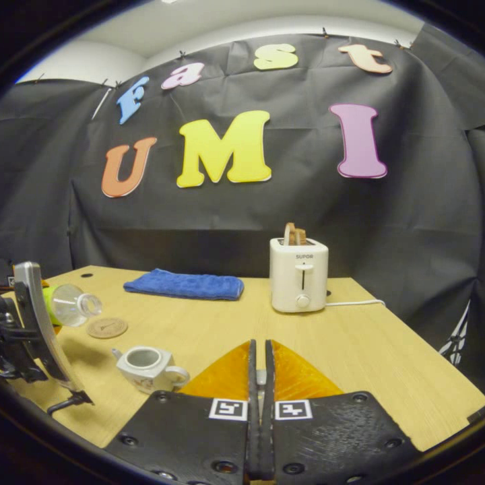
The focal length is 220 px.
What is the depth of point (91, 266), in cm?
75.4
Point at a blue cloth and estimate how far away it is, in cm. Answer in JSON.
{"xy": [207, 287], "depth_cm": 58.0}
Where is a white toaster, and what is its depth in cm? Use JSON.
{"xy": [297, 261], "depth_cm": 44.6}
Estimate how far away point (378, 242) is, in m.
0.629
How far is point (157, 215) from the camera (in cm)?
73.7
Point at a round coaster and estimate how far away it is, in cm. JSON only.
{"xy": [105, 327], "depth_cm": 31.8}
